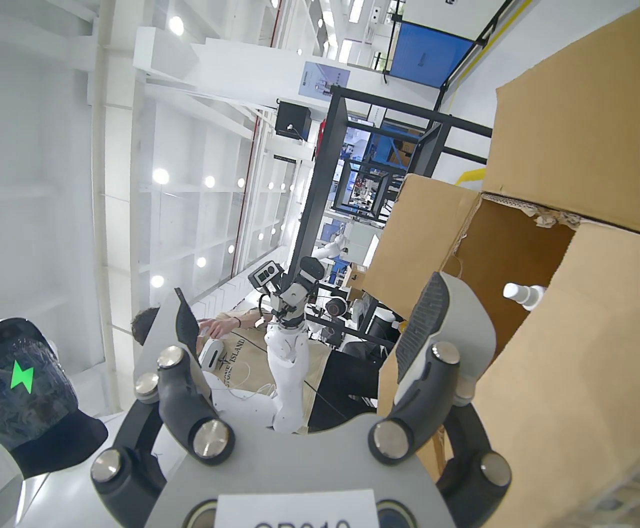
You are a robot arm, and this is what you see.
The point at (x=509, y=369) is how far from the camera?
It's about 18.1 centimeters away.
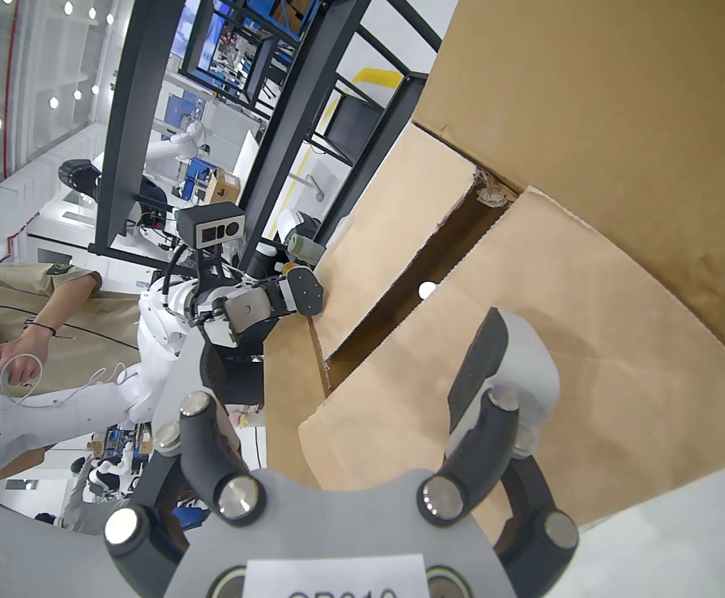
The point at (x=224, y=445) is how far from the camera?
It's about 7.1 centimeters away.
